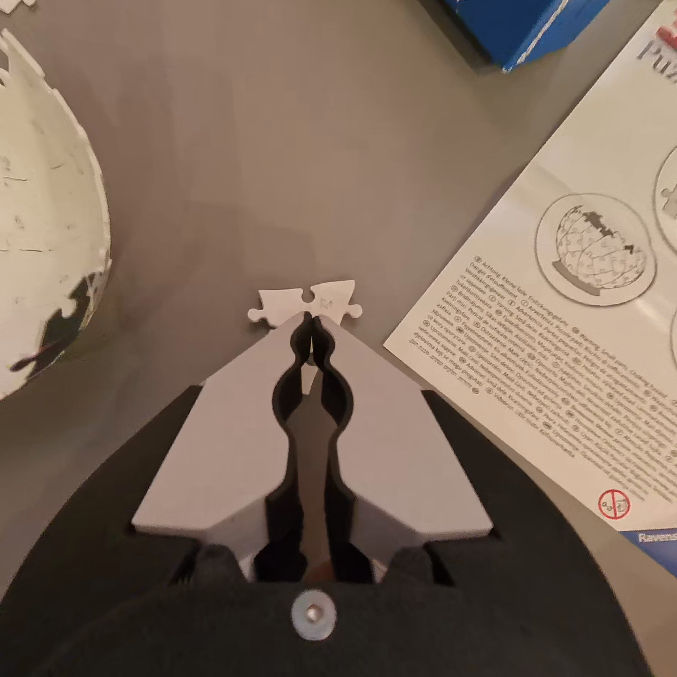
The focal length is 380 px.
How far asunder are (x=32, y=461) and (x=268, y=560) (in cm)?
10.7

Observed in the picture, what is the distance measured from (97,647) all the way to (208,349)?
0.122 metres

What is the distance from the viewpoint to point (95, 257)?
11.5 centimetres

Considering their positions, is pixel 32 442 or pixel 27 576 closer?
pixel 27 576

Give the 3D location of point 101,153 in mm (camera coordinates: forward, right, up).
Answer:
(165, -106, 82)

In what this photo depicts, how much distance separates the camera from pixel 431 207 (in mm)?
169

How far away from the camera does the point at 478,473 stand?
7.5cm

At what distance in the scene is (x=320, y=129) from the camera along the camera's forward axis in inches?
6.74

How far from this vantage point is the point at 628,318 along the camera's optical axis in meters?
0.164

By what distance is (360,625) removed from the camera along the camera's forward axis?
0.047 m

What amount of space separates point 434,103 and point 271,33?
0.080 meters

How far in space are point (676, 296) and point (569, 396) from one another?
2.40 inches

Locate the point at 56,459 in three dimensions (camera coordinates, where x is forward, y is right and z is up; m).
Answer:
(0.147, -0.118, -0.051)

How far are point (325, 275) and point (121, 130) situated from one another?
113mm

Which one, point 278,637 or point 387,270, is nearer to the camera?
point 278,637

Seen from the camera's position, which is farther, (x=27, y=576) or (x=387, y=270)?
(x=387, y=270)

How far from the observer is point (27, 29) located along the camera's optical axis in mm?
170

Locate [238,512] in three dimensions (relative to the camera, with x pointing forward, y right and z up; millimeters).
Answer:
(64, -18, -31)

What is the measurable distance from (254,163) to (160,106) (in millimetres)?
50

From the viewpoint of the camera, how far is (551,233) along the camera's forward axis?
0.550ft

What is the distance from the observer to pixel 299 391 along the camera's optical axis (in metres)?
0.107
